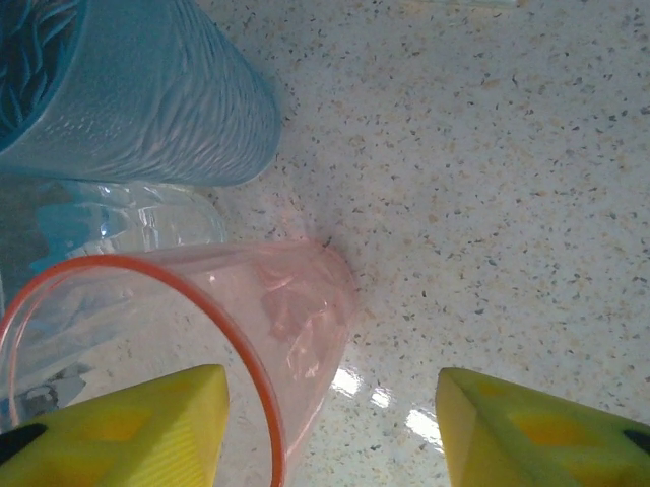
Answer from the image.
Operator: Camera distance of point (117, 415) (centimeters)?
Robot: 7.1 centimeters
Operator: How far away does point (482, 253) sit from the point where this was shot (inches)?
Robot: 7.7 inches
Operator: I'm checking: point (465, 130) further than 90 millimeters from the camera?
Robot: yes
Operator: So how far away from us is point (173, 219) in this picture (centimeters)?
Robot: 23.8 centimeters
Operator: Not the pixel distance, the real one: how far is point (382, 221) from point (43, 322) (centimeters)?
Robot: 15.0 centimeters
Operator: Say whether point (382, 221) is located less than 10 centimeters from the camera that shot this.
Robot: no
